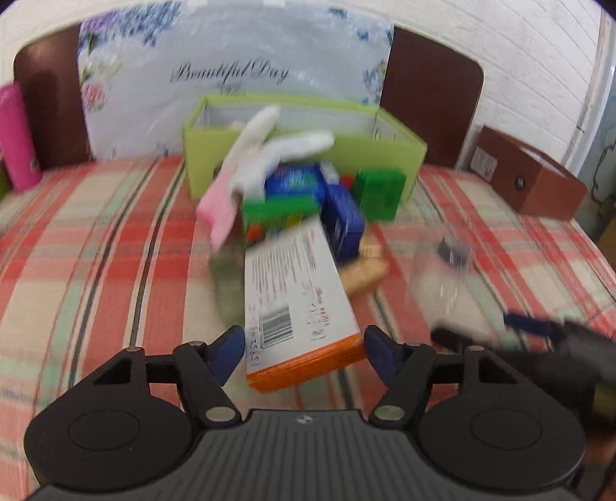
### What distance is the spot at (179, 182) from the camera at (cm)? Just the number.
33.3

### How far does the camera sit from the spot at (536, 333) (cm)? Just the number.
18.6

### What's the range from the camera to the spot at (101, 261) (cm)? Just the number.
22.7

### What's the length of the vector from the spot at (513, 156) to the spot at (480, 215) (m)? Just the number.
0.168

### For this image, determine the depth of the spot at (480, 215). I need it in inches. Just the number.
15.3

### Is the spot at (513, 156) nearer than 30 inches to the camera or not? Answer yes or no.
Yes

